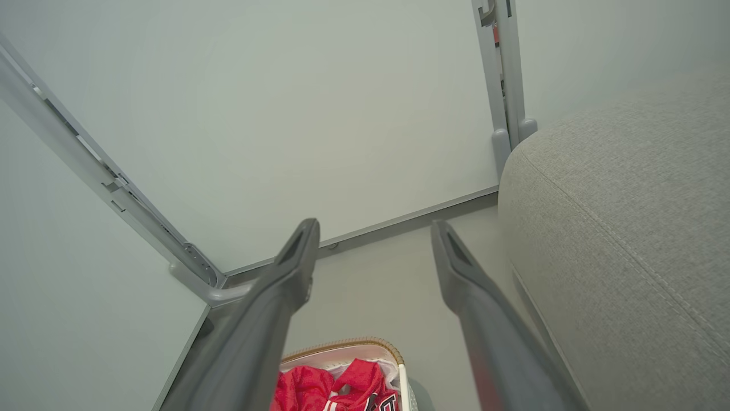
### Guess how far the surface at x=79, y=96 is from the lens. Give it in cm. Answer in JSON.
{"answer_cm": 64.0}

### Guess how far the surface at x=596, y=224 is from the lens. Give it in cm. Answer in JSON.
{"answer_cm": 27.4}

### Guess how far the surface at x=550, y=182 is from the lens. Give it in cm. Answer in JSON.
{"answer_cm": 34.9}

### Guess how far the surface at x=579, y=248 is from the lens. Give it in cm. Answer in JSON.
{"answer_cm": 28.5}

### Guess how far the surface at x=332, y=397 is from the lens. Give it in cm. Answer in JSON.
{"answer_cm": 46.5}

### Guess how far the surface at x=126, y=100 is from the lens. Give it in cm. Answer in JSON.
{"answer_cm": 65.0}

